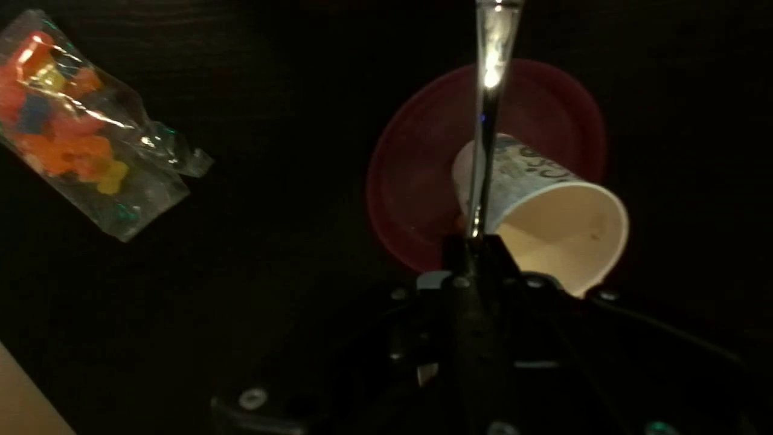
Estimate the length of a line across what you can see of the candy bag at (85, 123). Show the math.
Physical span: about 8.3 cm
Endpoints: (40, 175), (121, 82)
Span in the image = sqrt((121 - 40)^2 + (175 - 82)^2) = 123 px
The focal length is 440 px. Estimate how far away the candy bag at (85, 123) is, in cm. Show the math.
Depth = focal length * physical span / span in the image = 440 * 8.3 / 123 = 29.7 cm
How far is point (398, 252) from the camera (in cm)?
36.0
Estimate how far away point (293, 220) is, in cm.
34.7
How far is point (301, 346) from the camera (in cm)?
9.9
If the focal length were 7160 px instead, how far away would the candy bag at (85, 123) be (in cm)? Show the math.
Depth = focal length * physical span / span in the image = 7160 * 8.3 / 123 = 483.2 cm
